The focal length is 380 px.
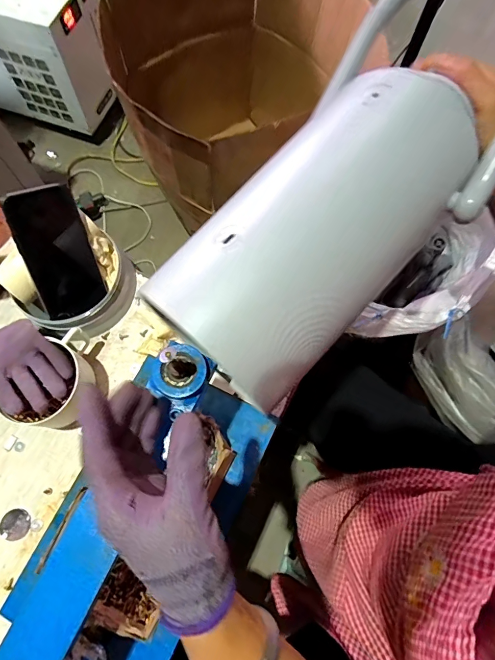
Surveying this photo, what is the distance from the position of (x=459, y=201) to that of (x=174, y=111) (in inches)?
54.27

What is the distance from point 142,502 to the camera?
230 millimetres

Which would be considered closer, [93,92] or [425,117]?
[425,117]

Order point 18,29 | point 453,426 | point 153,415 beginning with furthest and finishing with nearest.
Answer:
point 18,29 > point 453,426 > point 153,415

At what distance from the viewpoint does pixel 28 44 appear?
1.197 m

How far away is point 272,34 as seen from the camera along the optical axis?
3.982 ft

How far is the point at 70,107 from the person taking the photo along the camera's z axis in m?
1.369

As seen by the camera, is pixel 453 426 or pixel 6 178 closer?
pixel 453 426

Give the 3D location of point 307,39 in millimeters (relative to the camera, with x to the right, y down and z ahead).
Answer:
(173, -854, 1180)

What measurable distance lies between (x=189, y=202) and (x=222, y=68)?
0.645 meters

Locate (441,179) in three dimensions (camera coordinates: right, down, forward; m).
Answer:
(0.169, -0.131, 0.353)

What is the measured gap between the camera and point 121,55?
42.16 inches

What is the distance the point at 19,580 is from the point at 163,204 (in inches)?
48.06

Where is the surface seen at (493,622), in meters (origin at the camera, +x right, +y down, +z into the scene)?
(0.162, 0.195, 0.254)

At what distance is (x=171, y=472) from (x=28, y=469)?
36.0 cm

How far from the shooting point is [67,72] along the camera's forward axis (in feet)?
4.119

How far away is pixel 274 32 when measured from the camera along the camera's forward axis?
3.963 feet

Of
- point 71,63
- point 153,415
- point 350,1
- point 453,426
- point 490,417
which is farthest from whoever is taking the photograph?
point 71,63

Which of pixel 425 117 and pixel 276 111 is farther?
pixel 276 111

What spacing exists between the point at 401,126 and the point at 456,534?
0.334 meters

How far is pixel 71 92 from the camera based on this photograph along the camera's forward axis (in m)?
1.325

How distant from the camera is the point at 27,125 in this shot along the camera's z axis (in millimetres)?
1495

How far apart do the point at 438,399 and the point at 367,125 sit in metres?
0.502
